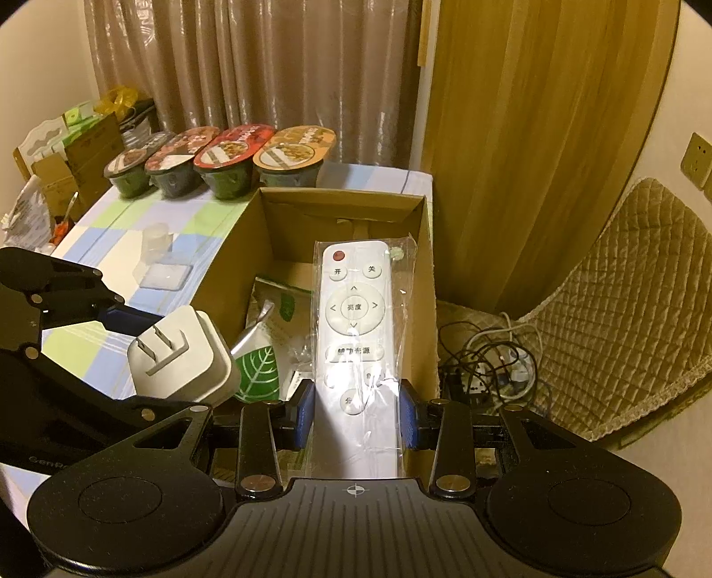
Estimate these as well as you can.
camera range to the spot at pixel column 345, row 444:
134mm
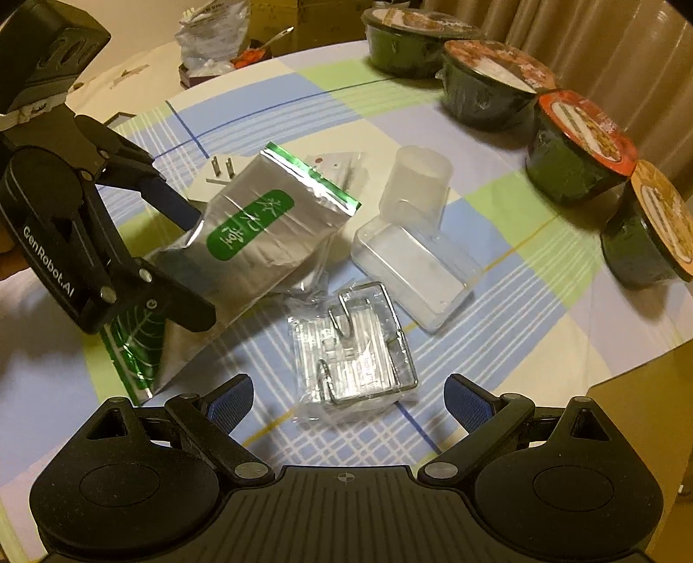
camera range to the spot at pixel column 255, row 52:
775mm
